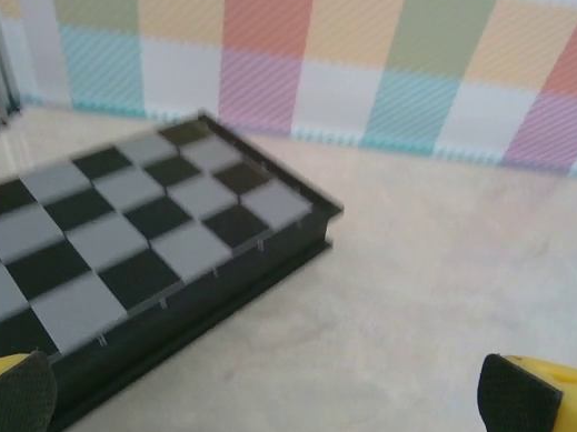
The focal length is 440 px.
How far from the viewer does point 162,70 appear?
474mm

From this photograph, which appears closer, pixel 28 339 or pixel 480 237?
pixel 28 339

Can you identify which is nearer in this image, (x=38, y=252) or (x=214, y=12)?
(x=38, y=252)

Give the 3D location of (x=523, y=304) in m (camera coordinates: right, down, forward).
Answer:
(0.186, 0.071, 0.356)

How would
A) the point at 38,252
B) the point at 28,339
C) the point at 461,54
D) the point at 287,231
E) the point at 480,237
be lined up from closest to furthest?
the point at 28,339
the point at 38,252
the point at 287,231
the point at 480,237
the point at 461,54

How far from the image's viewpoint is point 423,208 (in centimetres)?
43.2

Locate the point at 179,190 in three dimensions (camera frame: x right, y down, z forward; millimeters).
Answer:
(-85, -20, 334)

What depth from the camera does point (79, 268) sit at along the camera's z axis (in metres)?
0.264

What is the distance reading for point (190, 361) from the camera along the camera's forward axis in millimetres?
274

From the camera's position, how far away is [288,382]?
0.898 ft

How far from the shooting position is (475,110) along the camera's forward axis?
19.84 inches

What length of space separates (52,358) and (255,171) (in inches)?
8.15

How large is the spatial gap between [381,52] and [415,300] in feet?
0.870

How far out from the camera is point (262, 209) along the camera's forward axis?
333 millimetres

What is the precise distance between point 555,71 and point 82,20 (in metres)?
0.501

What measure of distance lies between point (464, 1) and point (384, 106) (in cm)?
12.6

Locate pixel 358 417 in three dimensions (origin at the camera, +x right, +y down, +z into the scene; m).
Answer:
(0.042, 0.121, 0.265)

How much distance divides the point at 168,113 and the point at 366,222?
0.877 ft

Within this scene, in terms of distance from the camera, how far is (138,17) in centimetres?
43.8

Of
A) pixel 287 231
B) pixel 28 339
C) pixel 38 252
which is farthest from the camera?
pixel 287 231

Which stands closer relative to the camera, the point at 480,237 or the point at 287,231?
the point at 287,231

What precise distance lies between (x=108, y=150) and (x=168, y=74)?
156 mm

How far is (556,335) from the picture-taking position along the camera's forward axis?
0.337m
